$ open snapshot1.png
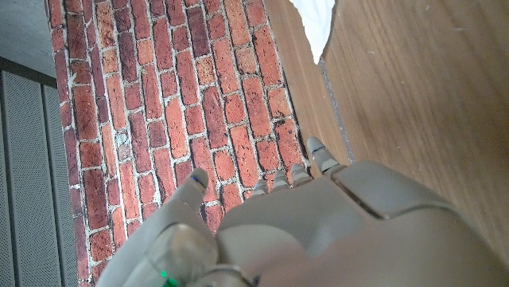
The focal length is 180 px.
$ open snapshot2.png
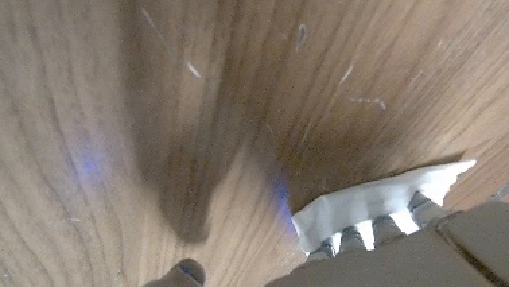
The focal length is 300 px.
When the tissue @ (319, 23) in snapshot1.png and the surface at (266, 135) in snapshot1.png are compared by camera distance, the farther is the surface at (266, 135) in snapshot1.png.
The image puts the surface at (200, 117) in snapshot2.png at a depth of 11 centimetres.
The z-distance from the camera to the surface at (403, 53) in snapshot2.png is 10 centimetres.
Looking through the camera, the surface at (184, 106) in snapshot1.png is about 58 centimetres away.
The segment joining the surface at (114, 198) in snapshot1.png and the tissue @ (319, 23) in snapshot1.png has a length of 74 centimetres.
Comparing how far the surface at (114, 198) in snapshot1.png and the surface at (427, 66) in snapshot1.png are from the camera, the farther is the surface at (114, 198) in snapshot1.png.
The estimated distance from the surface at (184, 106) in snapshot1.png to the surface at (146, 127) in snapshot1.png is 15 centimetres.
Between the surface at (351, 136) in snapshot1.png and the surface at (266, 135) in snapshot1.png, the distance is 32 centimetres.
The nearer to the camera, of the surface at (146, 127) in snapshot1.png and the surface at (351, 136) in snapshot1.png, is the surface at (351, 136) in snapshot1.png.
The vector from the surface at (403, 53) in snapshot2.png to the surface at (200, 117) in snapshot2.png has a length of 7 centimetres.
